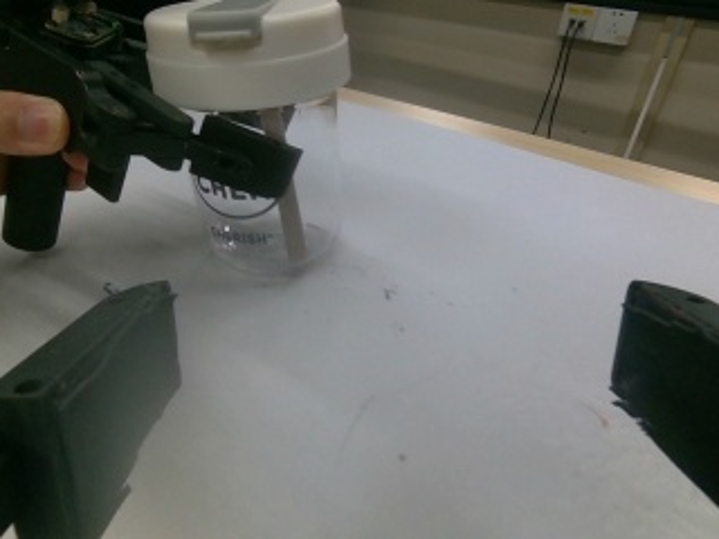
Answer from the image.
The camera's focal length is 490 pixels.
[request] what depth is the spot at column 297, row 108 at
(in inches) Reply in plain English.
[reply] The spot at column 297, row 108 has a depth from the camera of 7.6 in.
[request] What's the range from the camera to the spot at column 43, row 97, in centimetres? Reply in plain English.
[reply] The z-distance from the camera to the spot at column 43, row 97 is 16.0 cm.
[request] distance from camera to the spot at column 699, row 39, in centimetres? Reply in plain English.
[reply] The z-distance from the camera to the spot at column 699, row 39 is 116.5 cm.
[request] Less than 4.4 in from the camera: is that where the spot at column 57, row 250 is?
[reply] no
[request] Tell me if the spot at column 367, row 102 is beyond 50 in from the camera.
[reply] no
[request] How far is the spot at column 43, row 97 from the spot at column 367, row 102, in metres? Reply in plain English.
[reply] Measured point to point, the spot at column 43, row 97 and the spot at column 367, row 102 are 0.415 m apart.
